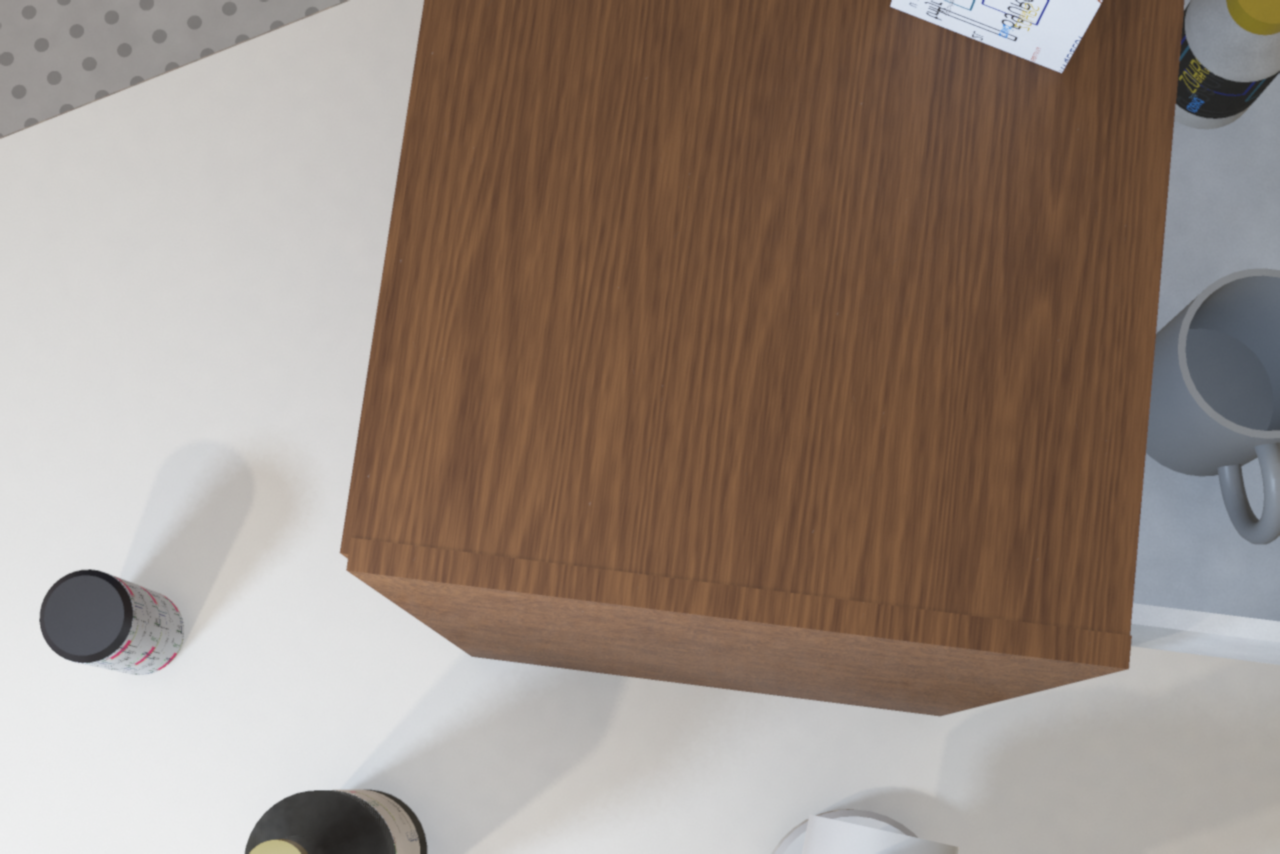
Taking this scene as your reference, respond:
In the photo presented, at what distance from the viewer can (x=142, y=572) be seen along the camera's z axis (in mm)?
1286

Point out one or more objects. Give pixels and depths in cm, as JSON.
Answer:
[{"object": "mug", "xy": [1230, 386], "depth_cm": 89.5}]

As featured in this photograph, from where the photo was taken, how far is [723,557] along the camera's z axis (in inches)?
30.12

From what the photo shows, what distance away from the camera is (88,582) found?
115.1cm

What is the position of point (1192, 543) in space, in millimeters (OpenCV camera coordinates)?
(240, 51, 888)

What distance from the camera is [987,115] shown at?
2.604 feet

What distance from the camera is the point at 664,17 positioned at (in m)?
0.802

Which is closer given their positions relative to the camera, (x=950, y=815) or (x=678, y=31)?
(x=678, y=31)

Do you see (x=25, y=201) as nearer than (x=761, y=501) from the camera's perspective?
No

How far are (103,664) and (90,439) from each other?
19.0 centimetres

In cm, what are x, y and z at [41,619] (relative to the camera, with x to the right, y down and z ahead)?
(-33.7, 10.8, 115.0)

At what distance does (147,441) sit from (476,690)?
264 mm

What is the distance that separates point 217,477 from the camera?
4.253 ft

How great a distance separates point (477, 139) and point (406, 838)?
510 millimetres

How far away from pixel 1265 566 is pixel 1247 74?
21.1 cm

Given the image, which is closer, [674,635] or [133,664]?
[674,635]

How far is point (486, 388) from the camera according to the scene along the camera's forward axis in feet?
2.549

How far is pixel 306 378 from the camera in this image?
1307 millimetres
